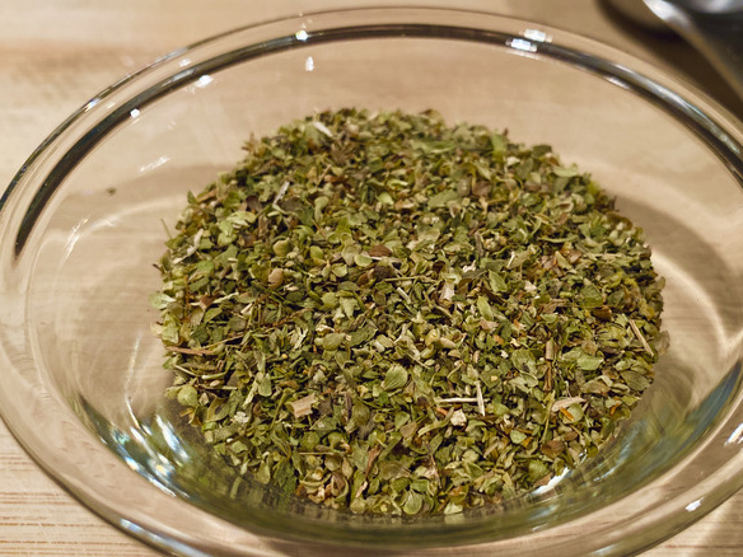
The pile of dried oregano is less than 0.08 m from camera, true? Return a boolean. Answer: False
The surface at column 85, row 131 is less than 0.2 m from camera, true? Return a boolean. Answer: True
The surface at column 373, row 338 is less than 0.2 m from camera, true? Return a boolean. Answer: True
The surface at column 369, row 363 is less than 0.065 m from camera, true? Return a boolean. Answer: False
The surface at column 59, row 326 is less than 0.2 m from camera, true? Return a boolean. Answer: True
